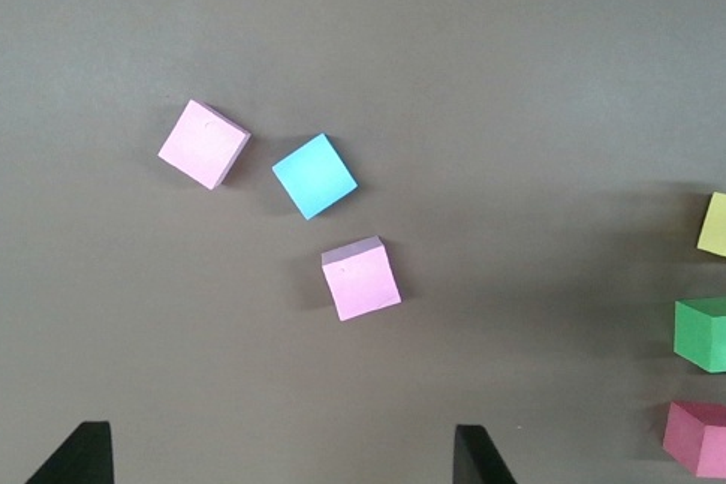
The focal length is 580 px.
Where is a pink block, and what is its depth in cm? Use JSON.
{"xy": [708, 438], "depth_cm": 60.5}
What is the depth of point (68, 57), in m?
0.584
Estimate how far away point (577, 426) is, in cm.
66.3
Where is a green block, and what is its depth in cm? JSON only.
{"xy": [722, 333], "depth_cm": 57.8}
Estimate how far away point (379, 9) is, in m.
0.579
